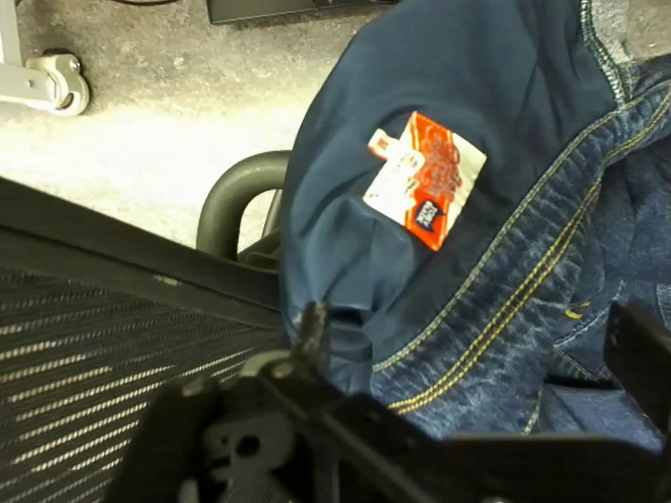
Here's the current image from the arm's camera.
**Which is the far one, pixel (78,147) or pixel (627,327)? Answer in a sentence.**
Pixel (78,147) is farther.

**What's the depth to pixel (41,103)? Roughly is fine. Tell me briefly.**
Close to 96 cm.

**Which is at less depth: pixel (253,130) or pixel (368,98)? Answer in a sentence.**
Pixel (368,98) is in front.

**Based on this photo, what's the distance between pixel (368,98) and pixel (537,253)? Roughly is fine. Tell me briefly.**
Looks like 10 cm.

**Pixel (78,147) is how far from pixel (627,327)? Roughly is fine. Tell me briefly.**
Estimated: 115 cm.

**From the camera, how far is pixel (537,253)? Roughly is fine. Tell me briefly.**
About 21 cm from the camera.

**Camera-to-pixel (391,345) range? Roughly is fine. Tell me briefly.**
23 cm from the camera.

